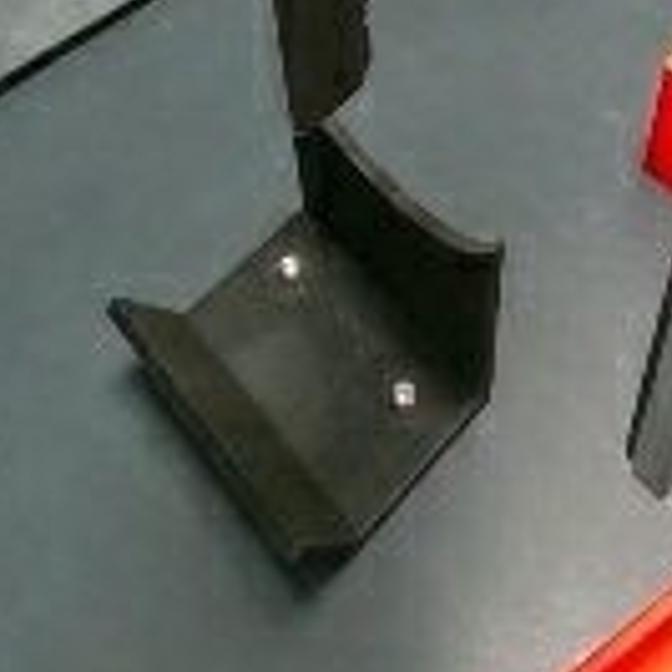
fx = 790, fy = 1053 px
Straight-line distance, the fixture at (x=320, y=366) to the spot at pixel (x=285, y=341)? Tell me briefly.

I get 0.019 m.

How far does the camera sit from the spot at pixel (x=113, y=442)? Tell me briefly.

The camera is 0.347 m from the spot at pixel (x=113, y=442).

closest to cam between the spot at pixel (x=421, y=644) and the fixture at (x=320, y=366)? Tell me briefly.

The spot at pixel (x=421, y=644), by the look of it.

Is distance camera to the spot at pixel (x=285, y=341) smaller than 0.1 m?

nope

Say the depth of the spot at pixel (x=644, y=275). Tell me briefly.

Roughly 0.362 m from the viewpoint.

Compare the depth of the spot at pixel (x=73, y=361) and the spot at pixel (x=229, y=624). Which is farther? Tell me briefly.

The spot at pixel (x=73, y=361) is farther.

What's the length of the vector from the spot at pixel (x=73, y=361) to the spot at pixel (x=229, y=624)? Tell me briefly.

Looks like 0.125 m.

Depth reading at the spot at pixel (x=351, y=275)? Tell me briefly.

That's 0.369 m.

